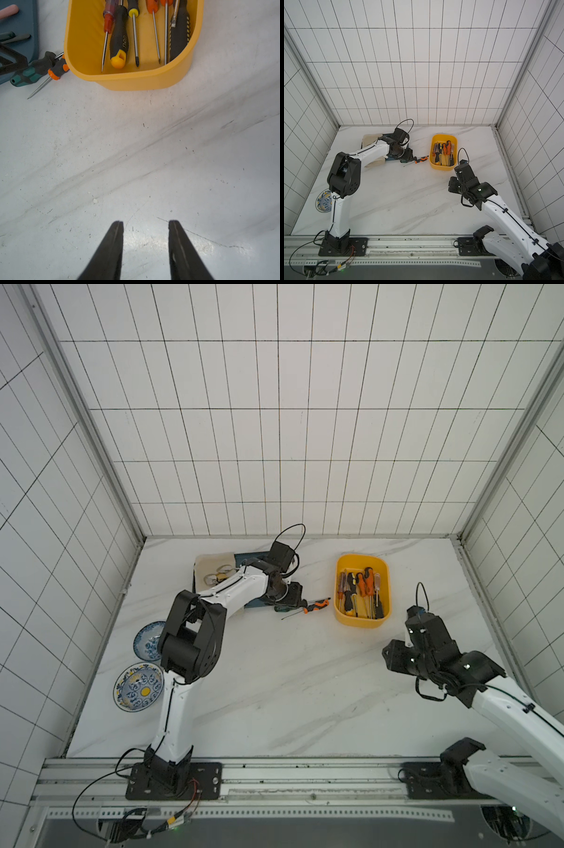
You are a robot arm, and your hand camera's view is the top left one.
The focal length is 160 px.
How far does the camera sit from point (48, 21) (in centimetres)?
31.5

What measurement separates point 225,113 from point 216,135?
2.7cm

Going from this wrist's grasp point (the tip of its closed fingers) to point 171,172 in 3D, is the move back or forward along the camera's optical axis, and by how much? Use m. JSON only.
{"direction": "forward", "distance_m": 0.109}

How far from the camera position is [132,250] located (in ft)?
0.69

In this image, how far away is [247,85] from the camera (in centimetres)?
18.4

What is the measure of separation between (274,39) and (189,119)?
0.13 meters

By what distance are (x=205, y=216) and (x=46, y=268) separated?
263mm

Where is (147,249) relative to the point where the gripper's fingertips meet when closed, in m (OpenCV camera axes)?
(0.007, 0.083, 0.110)

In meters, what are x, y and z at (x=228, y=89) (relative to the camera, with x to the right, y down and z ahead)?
(0.110, -0.058, 0.191)

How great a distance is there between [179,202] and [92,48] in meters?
0.24

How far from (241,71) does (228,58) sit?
0.078 feet

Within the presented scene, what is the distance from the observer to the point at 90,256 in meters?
0.23

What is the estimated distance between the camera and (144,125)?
224 millimetres

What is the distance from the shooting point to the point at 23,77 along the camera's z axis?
0.940 ft

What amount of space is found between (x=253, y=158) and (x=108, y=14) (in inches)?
10.79

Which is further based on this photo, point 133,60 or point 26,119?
point 26,119

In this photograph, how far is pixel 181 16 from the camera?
0.628 feet

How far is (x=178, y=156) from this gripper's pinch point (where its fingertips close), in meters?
0.12

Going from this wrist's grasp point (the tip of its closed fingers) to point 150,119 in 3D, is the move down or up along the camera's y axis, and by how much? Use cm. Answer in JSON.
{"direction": "up", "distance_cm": 7.9}

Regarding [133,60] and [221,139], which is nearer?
[221,139]

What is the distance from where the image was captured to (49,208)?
0.874 ft

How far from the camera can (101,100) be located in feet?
0.83

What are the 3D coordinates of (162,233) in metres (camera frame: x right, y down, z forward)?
(0.029, 0.112, 0.200)

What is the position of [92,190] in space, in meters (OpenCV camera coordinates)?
(-0.072, 0.072, 0.242)

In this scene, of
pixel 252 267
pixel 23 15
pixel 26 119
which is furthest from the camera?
pixel 23 15

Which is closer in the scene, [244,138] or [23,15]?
[244,138]

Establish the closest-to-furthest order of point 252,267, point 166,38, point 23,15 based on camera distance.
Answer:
point 252,267 → point 166,38 → point 23,15
